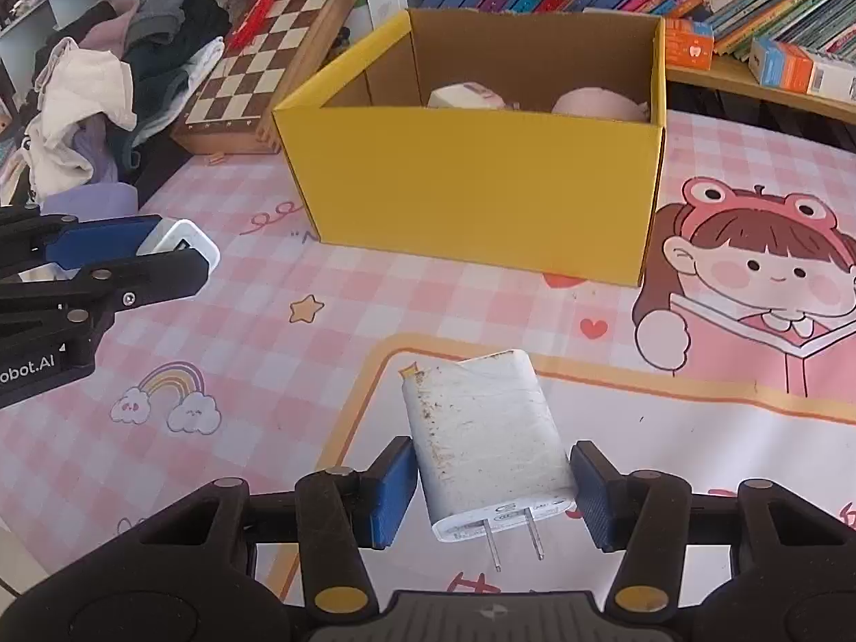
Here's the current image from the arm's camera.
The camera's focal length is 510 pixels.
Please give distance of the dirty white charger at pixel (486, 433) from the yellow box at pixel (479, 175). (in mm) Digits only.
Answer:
189
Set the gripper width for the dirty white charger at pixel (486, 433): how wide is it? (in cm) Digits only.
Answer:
3.8
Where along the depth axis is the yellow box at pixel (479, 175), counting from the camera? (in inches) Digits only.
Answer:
11.1
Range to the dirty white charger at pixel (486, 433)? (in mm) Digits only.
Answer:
134
